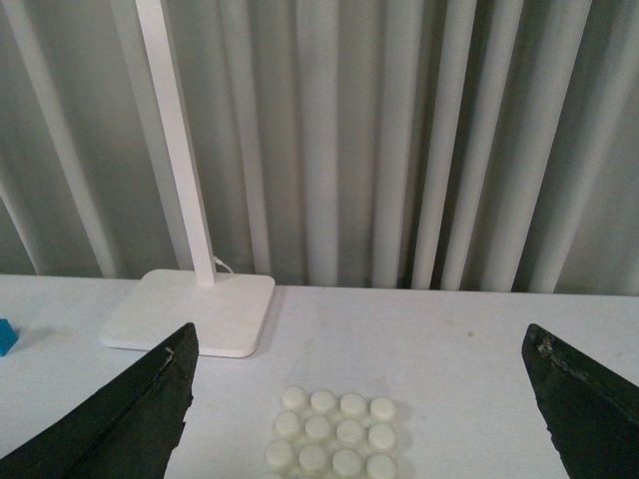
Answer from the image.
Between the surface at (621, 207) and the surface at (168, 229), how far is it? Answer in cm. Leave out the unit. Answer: 65.9
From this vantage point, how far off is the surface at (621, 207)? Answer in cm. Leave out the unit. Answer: 55.1
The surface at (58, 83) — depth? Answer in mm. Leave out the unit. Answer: 528
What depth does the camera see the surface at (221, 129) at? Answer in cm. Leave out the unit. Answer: 54.8
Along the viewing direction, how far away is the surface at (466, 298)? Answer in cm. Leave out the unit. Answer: 58.6
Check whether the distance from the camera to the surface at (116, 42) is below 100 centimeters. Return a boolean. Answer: True
